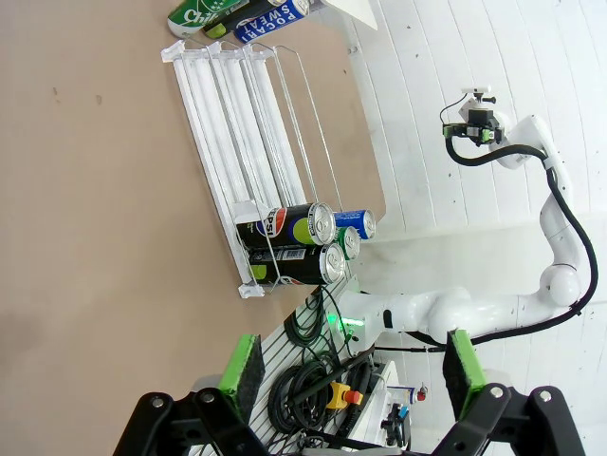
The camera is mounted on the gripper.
The overall length of the black-and-green can at (306,223) works out to 139 millimeters.
Looking at the black-and-green can at (306,223) and the white rack, the one further back is the white rack.
To grasp the black-and-green can at (306,223), the gripper must open about 49 millimeters.
From the viewpoint of this photo, the green can at (193,14) is 382 millimeters away.
